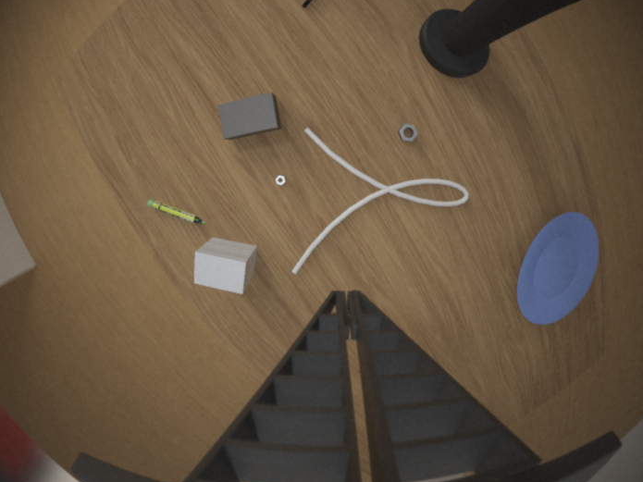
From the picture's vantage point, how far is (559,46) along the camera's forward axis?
798 millimetres

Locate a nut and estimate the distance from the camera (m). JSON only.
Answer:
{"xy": [411, 129], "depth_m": 0.320}

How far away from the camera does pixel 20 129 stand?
897 millimetres

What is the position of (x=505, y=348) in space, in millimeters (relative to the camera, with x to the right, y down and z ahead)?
(311, 181, 420)

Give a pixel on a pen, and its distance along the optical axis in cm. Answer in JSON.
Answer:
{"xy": [174, 211], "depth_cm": 34.7}

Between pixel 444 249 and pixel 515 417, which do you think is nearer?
pixel 444 249

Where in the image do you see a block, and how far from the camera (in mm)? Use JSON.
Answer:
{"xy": [225, 265], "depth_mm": 316}

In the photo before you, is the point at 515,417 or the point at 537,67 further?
the point at 515,417

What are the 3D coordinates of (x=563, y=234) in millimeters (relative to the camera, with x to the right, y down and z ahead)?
(371, -9, 355)

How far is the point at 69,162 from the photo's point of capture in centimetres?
96.1

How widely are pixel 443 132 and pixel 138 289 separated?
128.4cm

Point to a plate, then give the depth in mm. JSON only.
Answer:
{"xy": [558, 268], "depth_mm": 373}

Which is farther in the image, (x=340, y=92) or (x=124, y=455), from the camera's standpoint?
(x=124, y=455)

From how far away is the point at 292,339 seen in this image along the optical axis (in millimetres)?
411

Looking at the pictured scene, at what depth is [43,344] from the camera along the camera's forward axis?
1282 millimetres

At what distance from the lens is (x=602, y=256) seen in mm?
372

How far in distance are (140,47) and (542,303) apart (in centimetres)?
70.5

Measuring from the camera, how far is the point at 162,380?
128.5cm

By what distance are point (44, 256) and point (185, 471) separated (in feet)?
5.683

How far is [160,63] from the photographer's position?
0.300m

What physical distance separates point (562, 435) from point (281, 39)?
2985 millimetres
